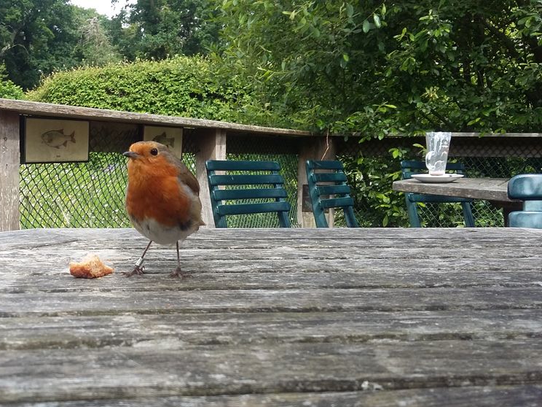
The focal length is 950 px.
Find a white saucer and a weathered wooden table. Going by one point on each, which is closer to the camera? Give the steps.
White saucer: at (437, 177), depth ≈ 287.7 cm
Weathered wooden table: at (467, 191), depth ≈ 261.5 cm
Depths: 261.5 < 287.7
Answer: weathered wooden table
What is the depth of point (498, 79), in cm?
397.7
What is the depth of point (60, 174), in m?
2.546
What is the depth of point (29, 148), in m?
2.294
